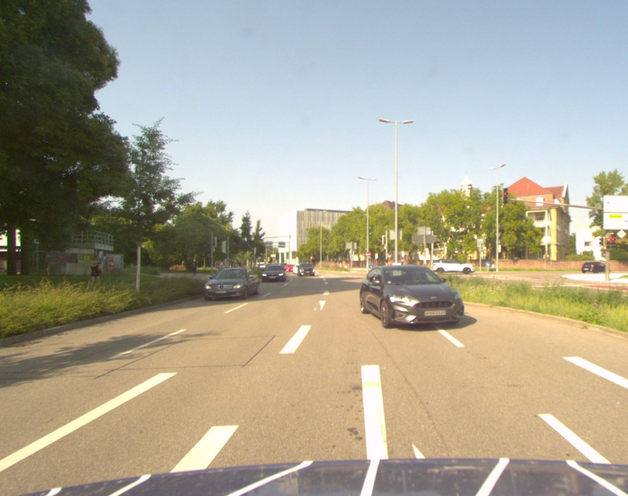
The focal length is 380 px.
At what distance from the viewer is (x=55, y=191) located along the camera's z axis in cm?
2021

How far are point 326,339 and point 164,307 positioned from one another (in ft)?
30.8

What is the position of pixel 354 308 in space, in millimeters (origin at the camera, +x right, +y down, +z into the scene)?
(1537, 2150, 13370)

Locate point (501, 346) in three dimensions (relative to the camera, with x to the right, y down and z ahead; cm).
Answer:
(357, 185, 664)

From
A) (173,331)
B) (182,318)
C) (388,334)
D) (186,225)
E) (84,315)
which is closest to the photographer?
(388,334)

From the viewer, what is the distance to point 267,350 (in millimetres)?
7634

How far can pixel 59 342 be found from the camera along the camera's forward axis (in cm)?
974

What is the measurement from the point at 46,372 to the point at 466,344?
733 centimetres

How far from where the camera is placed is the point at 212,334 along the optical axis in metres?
9.80

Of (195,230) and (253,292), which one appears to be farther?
(195,230)

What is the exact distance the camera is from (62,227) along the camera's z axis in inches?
753

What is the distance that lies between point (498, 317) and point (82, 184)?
691 inches

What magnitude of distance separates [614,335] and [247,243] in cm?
2926

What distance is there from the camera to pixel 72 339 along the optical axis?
33.1 feet

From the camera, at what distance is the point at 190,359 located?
7.31 metres

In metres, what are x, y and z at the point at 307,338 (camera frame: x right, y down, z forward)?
(-0.06, 2.01, 8.50)

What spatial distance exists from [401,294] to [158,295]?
35.2 feet

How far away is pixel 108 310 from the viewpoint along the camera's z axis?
1250cm

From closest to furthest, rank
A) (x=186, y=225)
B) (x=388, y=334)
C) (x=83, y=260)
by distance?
(x=388, y=334) → (x=83, y=260) → (x=186, y=225)

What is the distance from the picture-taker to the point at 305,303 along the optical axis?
15.9m

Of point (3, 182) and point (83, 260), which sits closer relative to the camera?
point (3, 182)

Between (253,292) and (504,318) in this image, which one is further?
(253,292)

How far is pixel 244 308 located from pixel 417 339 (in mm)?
8785
